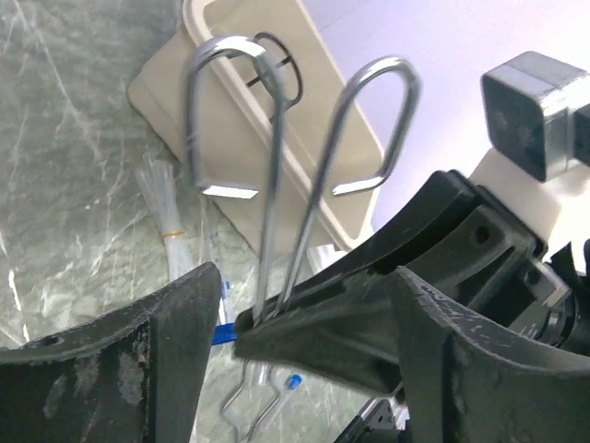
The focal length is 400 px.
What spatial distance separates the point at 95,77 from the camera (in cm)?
40.5

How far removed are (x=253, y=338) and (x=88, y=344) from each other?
9.9 centimetres

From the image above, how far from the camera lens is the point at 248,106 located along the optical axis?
34.7 centimetres

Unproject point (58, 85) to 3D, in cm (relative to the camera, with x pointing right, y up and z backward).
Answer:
(-21.4, 12.4, -37.4)

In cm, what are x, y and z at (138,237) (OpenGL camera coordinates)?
(-15.1, -1.6, -39.6)

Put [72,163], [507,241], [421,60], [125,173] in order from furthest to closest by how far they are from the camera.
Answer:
[421,60], [125,173], [72,163], [507,241]

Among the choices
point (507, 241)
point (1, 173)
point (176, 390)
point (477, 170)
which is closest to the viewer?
point (176, 390)

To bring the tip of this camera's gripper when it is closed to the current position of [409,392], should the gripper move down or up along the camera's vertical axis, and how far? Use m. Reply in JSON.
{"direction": "down", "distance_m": 0.031}

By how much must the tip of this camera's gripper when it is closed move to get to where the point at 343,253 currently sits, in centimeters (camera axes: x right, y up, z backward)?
(7.7, -3.4, -50.6)

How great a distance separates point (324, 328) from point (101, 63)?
382 mm

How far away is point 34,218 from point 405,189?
640 millimetres

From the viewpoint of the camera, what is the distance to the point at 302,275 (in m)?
0.582

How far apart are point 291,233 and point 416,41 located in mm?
528

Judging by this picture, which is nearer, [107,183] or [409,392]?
[409,392]

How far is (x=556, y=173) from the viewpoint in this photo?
0.511 feet

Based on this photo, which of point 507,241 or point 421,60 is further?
point 421,60

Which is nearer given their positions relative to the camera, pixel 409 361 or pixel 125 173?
pixel 409 361

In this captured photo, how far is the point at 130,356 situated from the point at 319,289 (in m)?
0.104

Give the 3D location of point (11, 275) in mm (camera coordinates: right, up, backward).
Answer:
(-210, -40, -307)

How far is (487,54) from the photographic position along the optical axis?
0.681 meters

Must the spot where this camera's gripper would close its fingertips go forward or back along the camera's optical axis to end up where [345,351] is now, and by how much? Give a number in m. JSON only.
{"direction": "forward", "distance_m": 0.027}

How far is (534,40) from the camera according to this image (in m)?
0.637

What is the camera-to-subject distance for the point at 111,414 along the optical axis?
7.4 cm

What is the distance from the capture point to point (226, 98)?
356mm

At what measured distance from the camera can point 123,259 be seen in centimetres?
37.9

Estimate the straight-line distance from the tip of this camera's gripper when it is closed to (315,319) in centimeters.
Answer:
2.8

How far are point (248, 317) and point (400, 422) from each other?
1.987 feet
